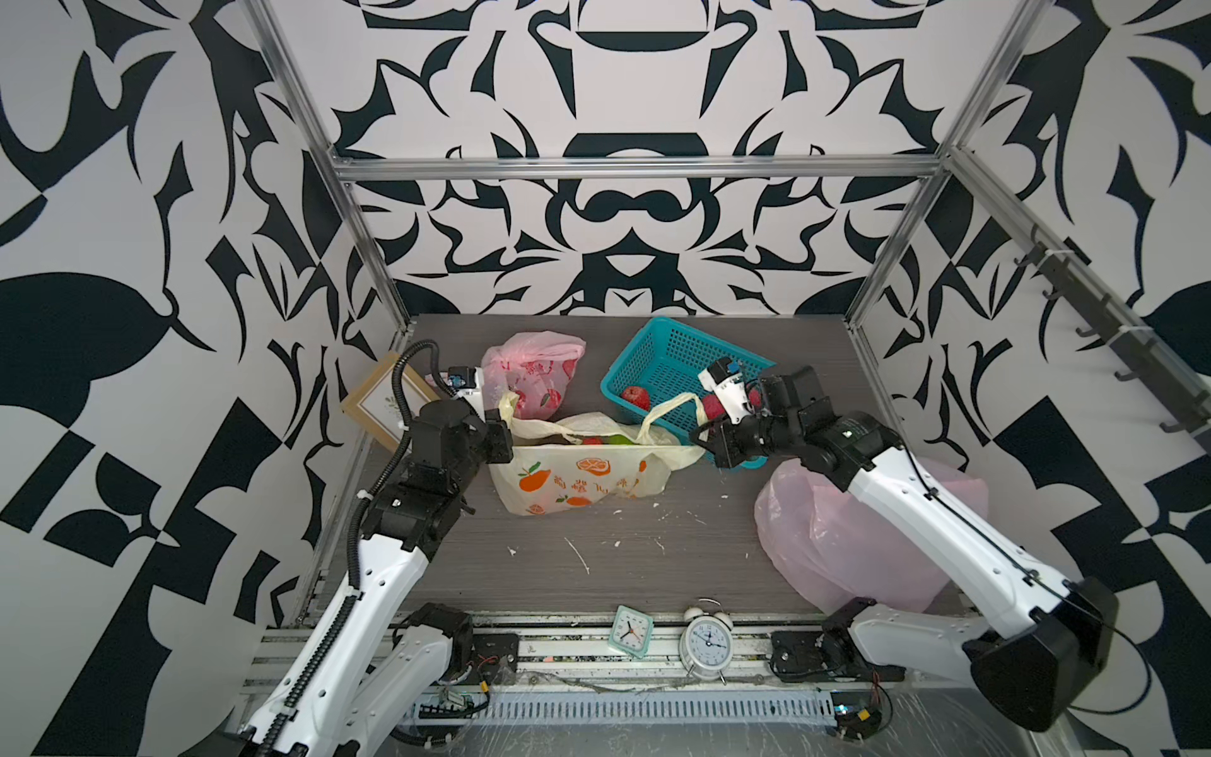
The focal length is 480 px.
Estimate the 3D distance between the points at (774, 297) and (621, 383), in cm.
50.0
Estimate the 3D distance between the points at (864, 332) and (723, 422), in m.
0.828
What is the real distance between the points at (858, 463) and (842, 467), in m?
0.024
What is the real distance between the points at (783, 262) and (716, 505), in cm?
61.3
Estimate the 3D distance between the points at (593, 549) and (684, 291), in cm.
66.9
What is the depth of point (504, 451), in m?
0.670
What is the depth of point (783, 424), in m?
0.614
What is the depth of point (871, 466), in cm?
50.1
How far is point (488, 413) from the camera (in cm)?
66.5
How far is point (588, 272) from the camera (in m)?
1.162
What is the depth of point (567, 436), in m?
0.792
